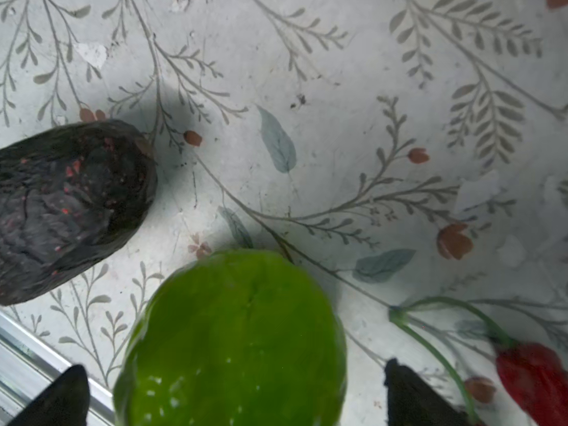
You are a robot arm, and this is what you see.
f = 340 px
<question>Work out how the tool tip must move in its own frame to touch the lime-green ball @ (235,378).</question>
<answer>Left by 0 mm, then up by 7 mm, then back by 4 mm</answer>
